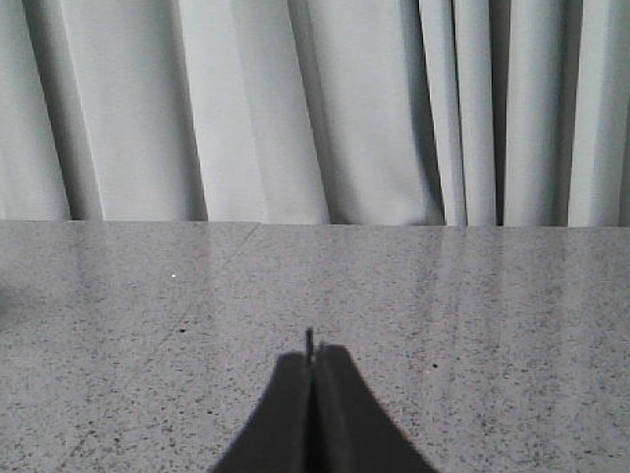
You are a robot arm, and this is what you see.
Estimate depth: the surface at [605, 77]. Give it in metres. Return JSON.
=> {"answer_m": 0.577}
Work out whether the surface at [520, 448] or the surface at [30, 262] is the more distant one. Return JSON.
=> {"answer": "surface at [30, 262]"}
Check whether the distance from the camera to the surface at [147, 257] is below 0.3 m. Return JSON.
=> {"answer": false}
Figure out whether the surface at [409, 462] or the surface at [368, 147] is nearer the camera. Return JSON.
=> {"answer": "surface at [409, 462]"}
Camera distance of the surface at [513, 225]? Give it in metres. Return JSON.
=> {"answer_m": 0.642}
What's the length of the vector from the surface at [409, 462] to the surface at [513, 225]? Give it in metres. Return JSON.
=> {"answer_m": 0.594}
